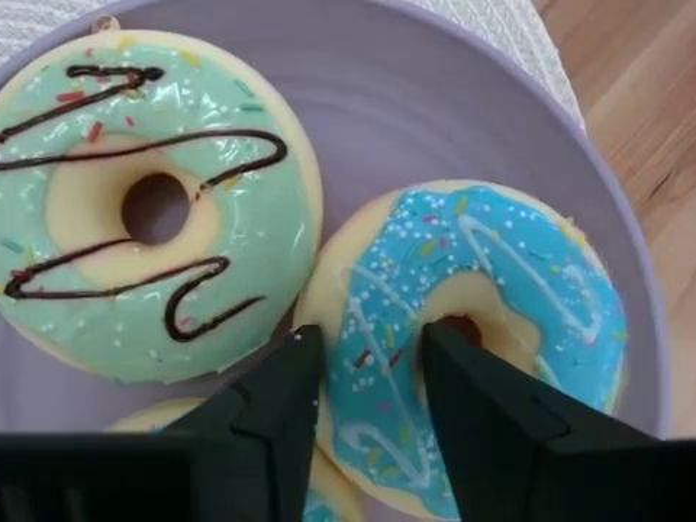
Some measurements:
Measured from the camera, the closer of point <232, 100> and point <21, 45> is point <232, 100>.
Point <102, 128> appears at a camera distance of 0.10m.
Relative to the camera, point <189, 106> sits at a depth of 0.10m.
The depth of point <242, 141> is 0.10m.
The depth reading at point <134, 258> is 0.10m.
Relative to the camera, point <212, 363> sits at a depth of 0.11m.
